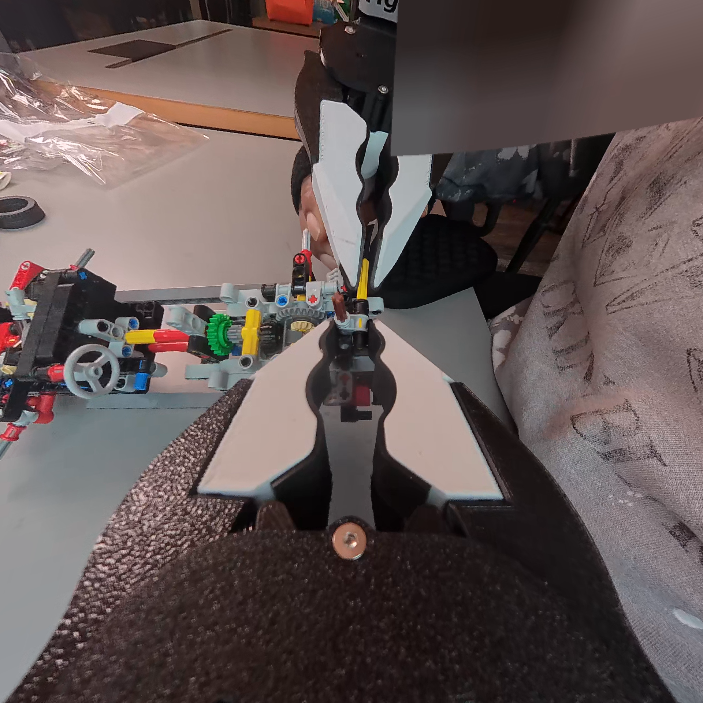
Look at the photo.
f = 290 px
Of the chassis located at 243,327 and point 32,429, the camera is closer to the chassis located at 243,327.
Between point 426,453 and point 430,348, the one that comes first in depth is point 426,453.
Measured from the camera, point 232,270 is 30 centimetres away.
